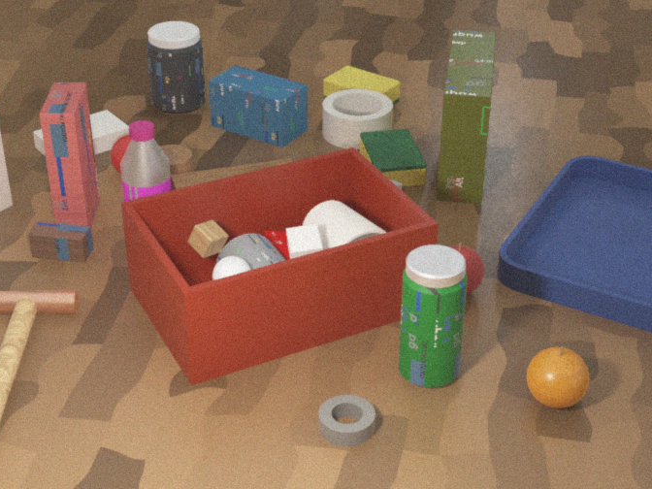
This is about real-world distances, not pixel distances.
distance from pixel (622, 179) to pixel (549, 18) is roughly 0.6 metres
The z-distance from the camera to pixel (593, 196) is 1.5 metres.
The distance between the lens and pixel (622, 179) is 1.6 metres.
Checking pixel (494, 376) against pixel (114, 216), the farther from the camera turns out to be pixel (114, 216).
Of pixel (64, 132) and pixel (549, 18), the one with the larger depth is pixel (549, 18).
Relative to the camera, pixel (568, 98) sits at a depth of 1.8 metres.
